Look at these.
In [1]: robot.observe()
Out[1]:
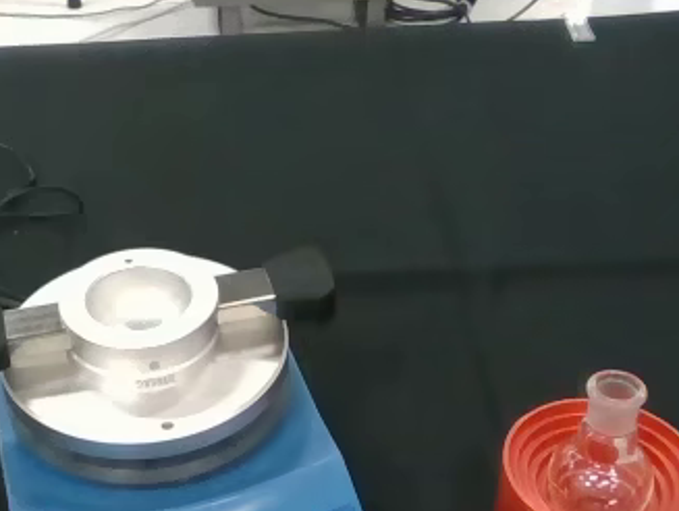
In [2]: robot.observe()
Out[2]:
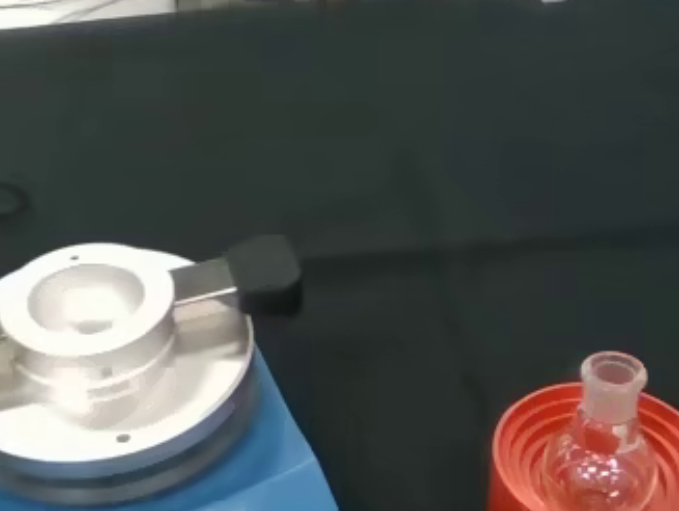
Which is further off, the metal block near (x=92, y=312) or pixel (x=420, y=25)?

pixel (x=420, y=25)

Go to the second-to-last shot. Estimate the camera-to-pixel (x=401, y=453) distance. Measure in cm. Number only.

69.0

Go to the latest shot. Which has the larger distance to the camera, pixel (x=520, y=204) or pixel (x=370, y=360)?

pixel (x=520, y=204)

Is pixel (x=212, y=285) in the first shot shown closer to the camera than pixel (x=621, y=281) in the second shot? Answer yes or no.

Yes

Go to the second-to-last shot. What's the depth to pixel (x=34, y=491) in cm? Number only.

57.5

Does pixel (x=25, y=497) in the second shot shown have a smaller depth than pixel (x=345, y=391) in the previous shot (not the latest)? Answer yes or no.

Yes

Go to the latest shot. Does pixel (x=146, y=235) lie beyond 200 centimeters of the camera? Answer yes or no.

No

